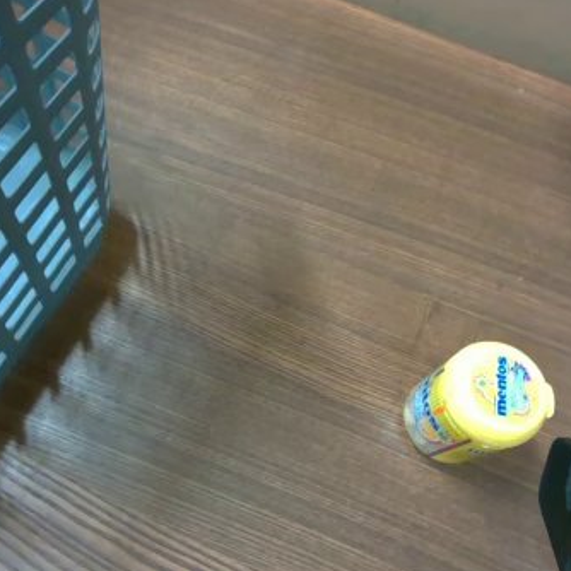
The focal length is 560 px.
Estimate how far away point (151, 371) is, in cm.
37.8
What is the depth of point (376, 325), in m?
0.407
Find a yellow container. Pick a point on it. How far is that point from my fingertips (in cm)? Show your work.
Where the fingertips would meet: at (260, 471), depth ≈ 9.5 cm
Yellow container: at (479, 407), depth ≈ 29.0 cm
Forward = object depth - fingertip depth = 29.0 - 9.5 = 19.5 cm
Right of the fingertips ≈ 11.3 cm
Down from the fingertips ≈ 3.6 cm
Distance = √(forward² + right² + down²) = √(19.5² + 11.3² + 3.6²) = 22.8 cm
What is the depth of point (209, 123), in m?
0.478
